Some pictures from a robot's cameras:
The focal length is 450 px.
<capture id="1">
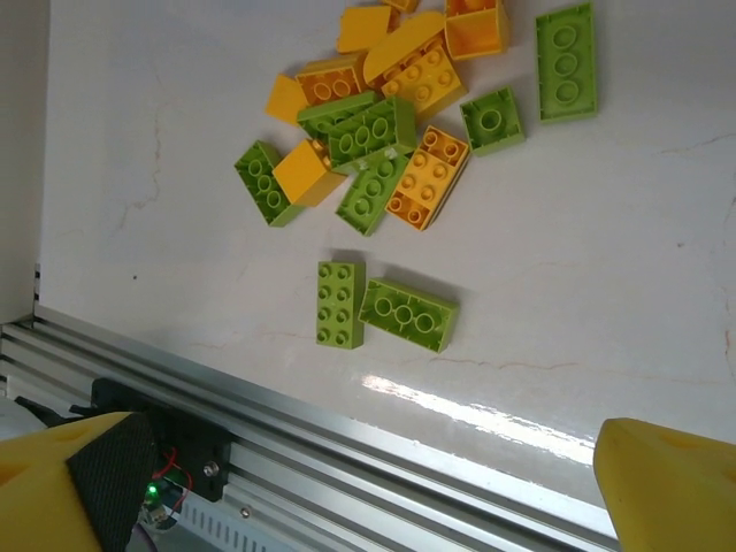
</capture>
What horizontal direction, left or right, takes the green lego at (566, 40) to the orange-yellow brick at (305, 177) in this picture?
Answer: Left.
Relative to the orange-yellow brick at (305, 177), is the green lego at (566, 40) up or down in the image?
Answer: Up.
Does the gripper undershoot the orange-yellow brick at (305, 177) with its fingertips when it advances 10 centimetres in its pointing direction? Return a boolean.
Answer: True
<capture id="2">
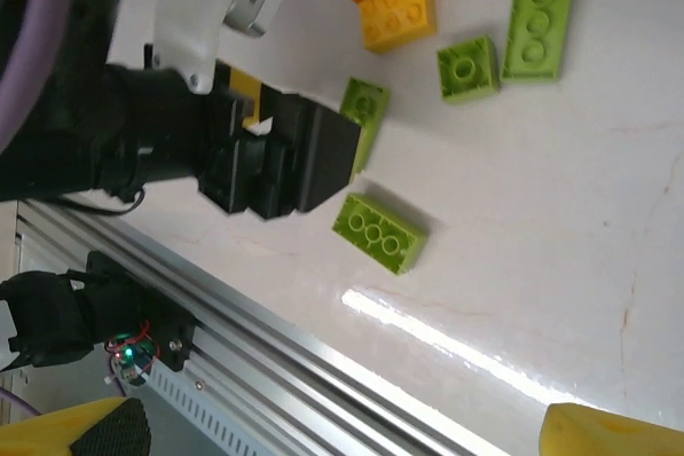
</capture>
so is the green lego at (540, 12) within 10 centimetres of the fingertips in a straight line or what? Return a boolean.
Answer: False
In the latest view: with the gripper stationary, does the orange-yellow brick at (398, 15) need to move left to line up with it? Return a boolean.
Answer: True
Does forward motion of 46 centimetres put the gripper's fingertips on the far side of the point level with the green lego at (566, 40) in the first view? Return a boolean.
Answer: True
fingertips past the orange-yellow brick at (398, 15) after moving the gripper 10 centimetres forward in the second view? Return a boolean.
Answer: False
